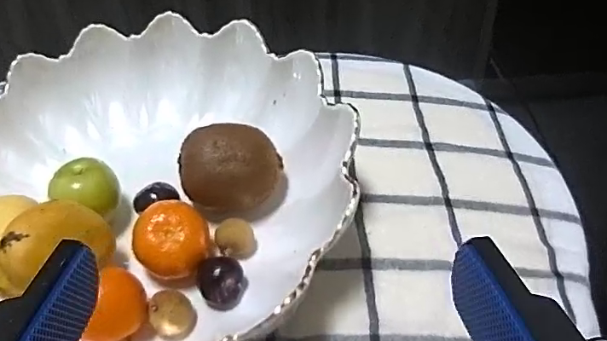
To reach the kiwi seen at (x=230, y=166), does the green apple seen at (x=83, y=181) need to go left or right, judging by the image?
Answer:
Right
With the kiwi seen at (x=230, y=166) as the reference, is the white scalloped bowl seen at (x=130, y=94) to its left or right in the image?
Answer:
Left
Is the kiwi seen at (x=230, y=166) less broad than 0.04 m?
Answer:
No
